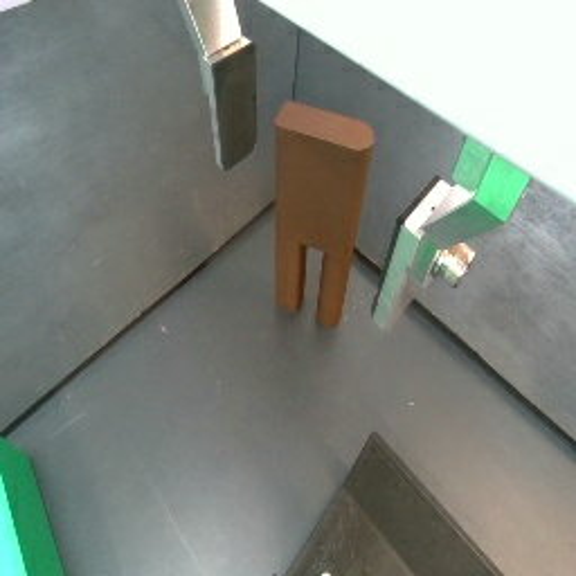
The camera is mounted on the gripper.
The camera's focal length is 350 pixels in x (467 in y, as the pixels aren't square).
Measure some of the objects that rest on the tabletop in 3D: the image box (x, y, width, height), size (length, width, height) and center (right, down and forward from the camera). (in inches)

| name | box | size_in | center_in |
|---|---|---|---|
| brown two-pronged block | [274, 101, 100, 225] | [2.4, 0.9, 5.9] | [0.9, -1.1, 11.1] |

